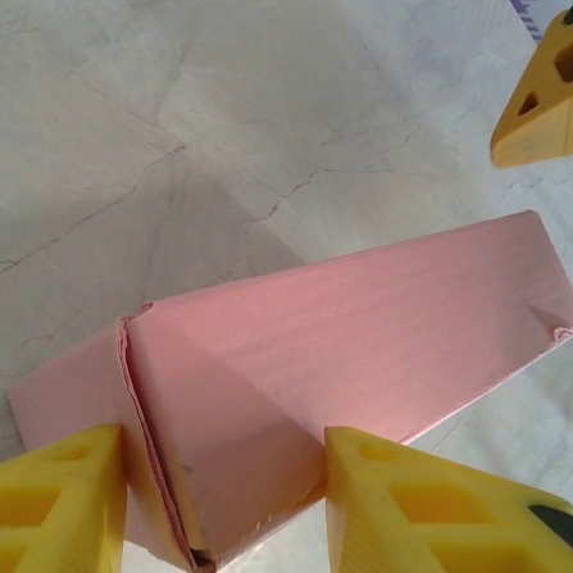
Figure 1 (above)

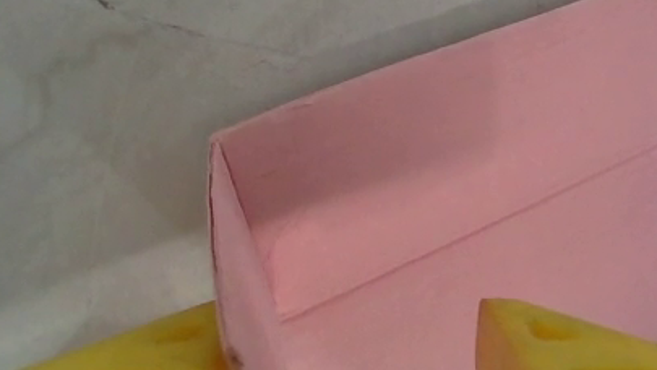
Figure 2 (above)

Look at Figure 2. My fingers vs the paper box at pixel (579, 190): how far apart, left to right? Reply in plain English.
My estimate is 47 mm right.
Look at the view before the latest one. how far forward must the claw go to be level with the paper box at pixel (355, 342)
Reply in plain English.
18 mm from the fingertips.
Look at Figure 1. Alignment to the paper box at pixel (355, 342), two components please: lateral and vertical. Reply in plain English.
That's 28 mm right and 13 mm up.
